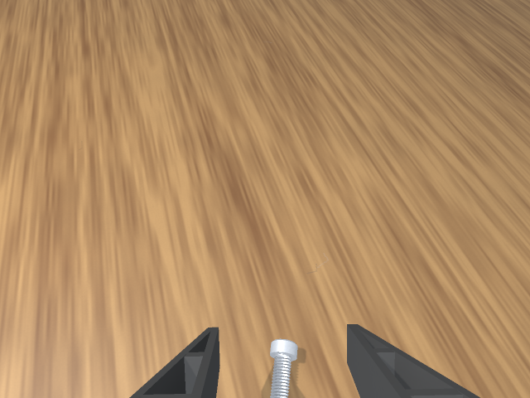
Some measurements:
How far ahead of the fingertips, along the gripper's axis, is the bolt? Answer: The approach depth from the fingertips to the bolt is about 2.6 cm.
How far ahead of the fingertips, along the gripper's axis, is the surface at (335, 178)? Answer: The approach depth from the fingertips to the surface at (335, 178) is about 11.9 cm.
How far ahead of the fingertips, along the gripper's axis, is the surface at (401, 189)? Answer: The approach depth from the fingertips to the surface at (401, 189) is about 11.6 cm.
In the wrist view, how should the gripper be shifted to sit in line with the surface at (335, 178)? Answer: Relative to where the gripper currently aims, the surface at (335, 178) lies 4.4 cm right and 5.4 cm up.
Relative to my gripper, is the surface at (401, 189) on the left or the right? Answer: Horizontally, the surface at (401, 189) is offset from the gripper to the right.
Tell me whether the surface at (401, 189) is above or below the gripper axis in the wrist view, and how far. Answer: In the gripper frame, the vertical correction needed to align with the surface at (401, 189) is 4.7 cm up.
